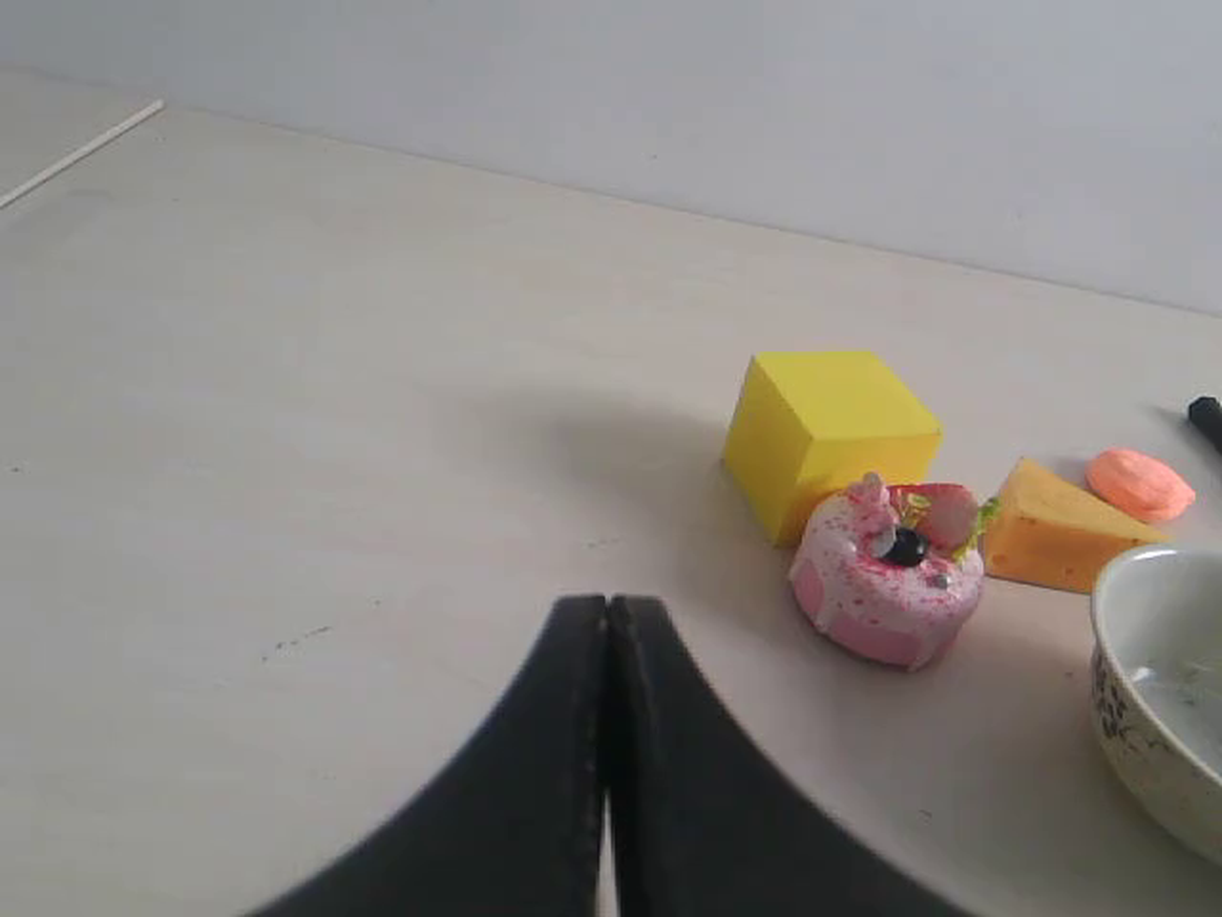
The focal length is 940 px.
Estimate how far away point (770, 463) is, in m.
0.390
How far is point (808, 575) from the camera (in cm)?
35.4
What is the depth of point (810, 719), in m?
0.323
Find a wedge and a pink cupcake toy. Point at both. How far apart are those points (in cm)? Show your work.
Wedge: at (1064, 528), depth ≈ 38.6 cm
Pink cupcake toy: at (888, 568), depth ≈ 33.0 cm
Difference in the image plane ≈ 8.8 cm
Depth difference = 38.6 - 33.0 = 5.6 cm
Distance = sqrt(difference in the image plane^2 + depth difference^2) = sqrt(8.8^2 + 5.6^2) = 10.4 cm
